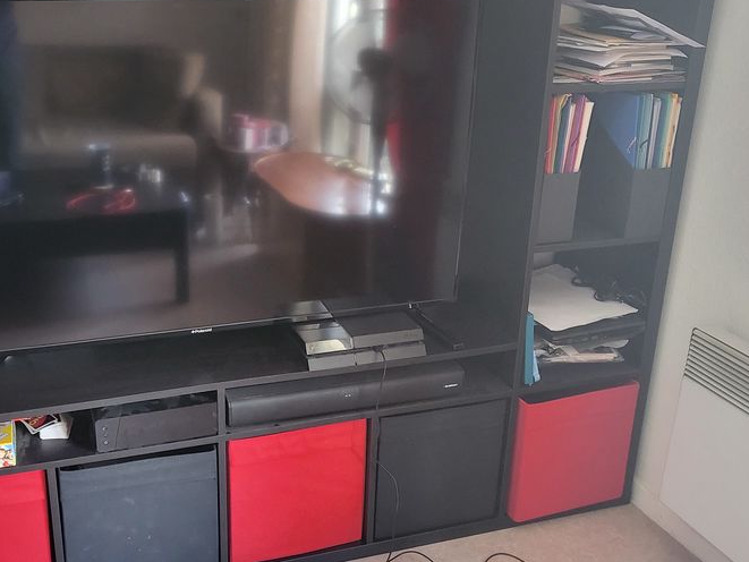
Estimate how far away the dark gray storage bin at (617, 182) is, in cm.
204.6
